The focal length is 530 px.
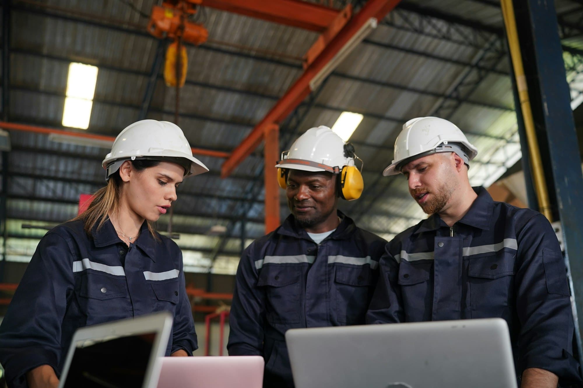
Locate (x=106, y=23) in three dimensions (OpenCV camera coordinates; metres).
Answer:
(-4.14, -3.81, 11.77)

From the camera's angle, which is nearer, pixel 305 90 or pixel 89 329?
pixel 89 329

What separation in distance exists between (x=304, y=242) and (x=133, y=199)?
123 centimetres

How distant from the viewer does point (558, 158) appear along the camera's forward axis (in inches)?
163

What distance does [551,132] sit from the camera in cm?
421

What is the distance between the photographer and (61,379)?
1.46 meters

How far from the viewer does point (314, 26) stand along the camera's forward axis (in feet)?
24.7

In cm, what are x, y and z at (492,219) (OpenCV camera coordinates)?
(106, 13, 277)

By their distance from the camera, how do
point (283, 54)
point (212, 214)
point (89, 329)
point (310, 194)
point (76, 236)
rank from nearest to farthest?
point (89, 329) → point (76, 236) → point (310, 194) → point (283, 54) → point (212, 214)

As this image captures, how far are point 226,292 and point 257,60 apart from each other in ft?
40.8

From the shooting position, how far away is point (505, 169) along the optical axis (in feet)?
62.3

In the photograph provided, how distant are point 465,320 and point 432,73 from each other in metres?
14.7

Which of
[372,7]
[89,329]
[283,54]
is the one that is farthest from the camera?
[283,54]

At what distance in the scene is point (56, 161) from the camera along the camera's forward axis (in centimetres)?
1631

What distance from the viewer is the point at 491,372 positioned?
1.30m

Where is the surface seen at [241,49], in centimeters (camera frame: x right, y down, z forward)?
(-121, -349, 1273)

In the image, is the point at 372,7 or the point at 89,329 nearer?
the point at 89,329

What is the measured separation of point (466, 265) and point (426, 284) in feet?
0.79

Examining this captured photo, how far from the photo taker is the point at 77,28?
1191 cm

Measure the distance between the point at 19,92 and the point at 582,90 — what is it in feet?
52.1

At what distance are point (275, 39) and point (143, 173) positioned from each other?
10324 mm

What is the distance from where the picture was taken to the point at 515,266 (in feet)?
8.41

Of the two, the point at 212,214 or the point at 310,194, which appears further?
the point at 212,214
